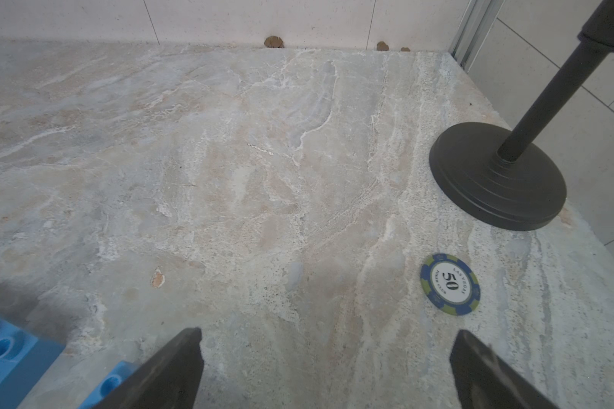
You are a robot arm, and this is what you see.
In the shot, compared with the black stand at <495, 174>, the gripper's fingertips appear lower.
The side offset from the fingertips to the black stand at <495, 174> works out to 14.6 cm to the right.
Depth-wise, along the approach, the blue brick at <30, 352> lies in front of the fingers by 1.5 cm.
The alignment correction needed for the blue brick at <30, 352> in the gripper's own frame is 14.2 cm to the left and 3.1 cm down.
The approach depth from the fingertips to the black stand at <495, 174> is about 14.3 cm.
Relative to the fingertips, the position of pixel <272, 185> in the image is higher.
